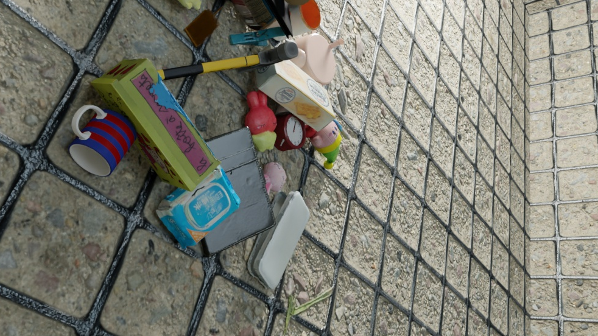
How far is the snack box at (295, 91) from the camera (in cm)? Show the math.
Edges: (257, 68), (330, 122)
Physical size ≈ 20.5 cm
Size in the image = √((330 − 257)² + (122 − 68)²) = 91 px
Focal length ≈ 560 px
Depth = focal length × physical size ÷ size in the image = 560 × 20.5 ÷ 91 = 126.2 cm
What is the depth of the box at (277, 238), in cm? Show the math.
Edges: (299, 191), (260, 282)
Physical size ≈ 20.8 cm
Size in the image = √((299 − 260)² + (282 − 191)²) = 99 px
Depth = focal length × physical size ÷ size in the image = 560 × 20.8 ÷ 99 = 117.7 cm
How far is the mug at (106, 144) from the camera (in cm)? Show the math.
Edges: (120, 113), (82, 168)
Physical size ≈ 10.2 cm
Size in the image = √((120 − 82)² + (168 − 113)²) = 67 px
Depth = focal length × physical size ÷ size in the image = 560 × 10.2 ÷ 67 = 85.3 cm
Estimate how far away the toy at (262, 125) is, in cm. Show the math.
Edges: (247, 93), (272, 149)
Physical size ≈ 13.1 cm
Size in the image = √((272 − 247)² + (149 − 93)²) = 61 px
Depth = focal length × physical size ÷ size in the image = 560 × 13.1 ÷ 61 = 120.3 cm
